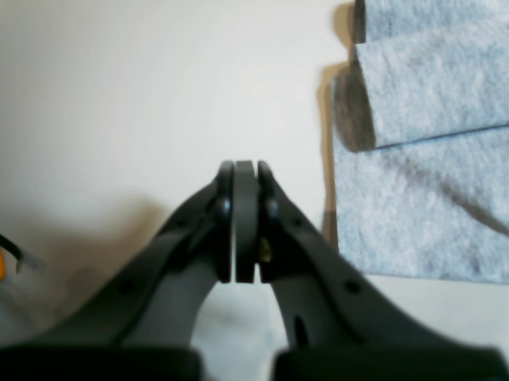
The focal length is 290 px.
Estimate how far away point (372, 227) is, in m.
0.20
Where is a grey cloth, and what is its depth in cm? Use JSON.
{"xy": [456, 204], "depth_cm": 18.0}
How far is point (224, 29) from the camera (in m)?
0.23
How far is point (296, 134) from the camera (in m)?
0.21
